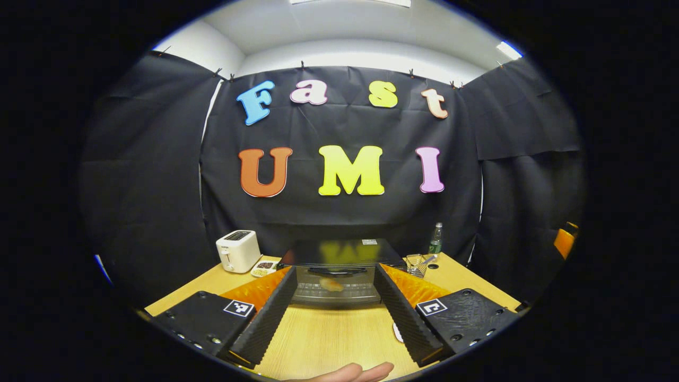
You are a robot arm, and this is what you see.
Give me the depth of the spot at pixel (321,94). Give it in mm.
around 865 mm

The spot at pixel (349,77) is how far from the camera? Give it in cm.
around 87.4 cm

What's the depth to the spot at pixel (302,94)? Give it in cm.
around 85.9 cm

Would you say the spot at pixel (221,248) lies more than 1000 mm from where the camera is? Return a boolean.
false

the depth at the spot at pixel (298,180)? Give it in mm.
around 850 mm

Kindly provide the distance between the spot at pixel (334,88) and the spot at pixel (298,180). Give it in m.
around 0.699 m

